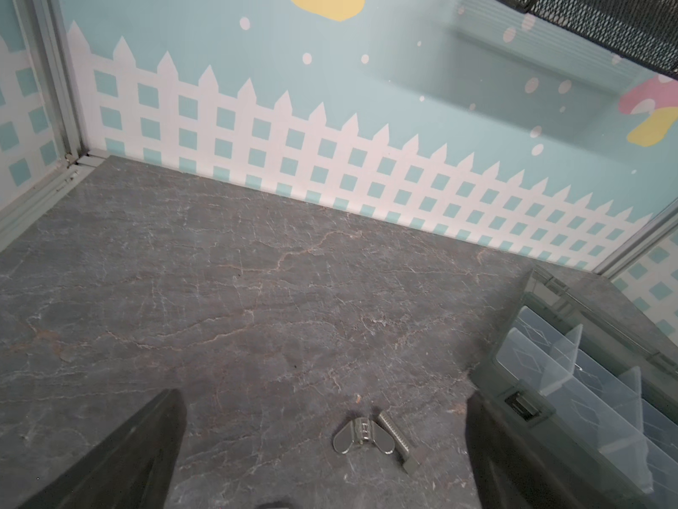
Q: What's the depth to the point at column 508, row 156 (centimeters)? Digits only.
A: 56.9
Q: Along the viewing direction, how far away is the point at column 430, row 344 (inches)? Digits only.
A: 15.5
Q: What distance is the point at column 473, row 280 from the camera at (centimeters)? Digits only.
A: 53.6
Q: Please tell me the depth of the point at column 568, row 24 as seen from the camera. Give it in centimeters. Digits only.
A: 31.2
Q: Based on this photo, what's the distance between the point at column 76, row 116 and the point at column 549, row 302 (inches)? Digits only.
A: 34.4
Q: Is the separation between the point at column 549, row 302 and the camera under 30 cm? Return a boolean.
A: false
